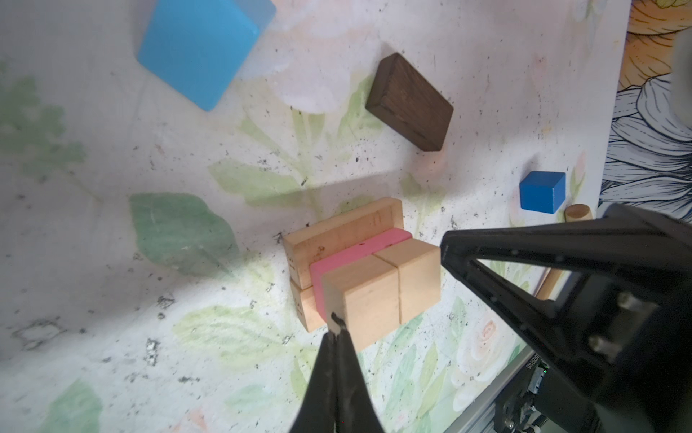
Input: Next, the distance between pixel <424, 175> and the pink bar @ <359, 253>. Use cm. A rough figure will do. Tell me briefly.
Output: Close to 9 centimeters.
Input: Quick one: the pink bar @ <359, 253> or the top tan cubes @ <380, 289>, which is farther out from the camera? Answer in a sentence.
Output: The pink bar is the more distant one.
Input: How far does the camera sit from pixel <616, 58>? Use cm. A rough figure will do. Tell me briefly.
Output: 36 centimeters.
